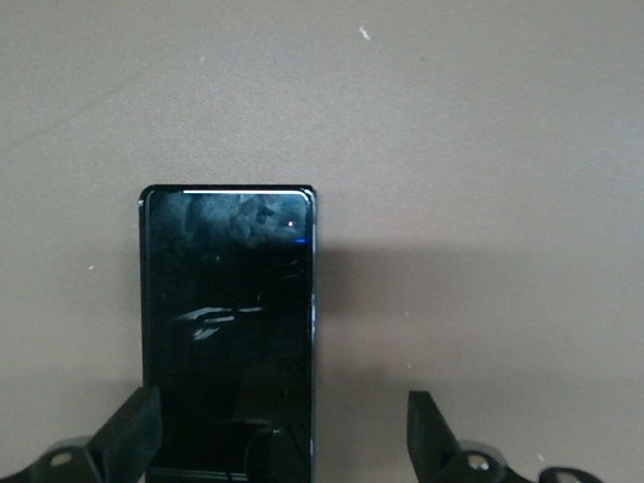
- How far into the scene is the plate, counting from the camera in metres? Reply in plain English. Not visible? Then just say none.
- none
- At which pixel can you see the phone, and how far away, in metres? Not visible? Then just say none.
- (229, 333), 0.169 metres
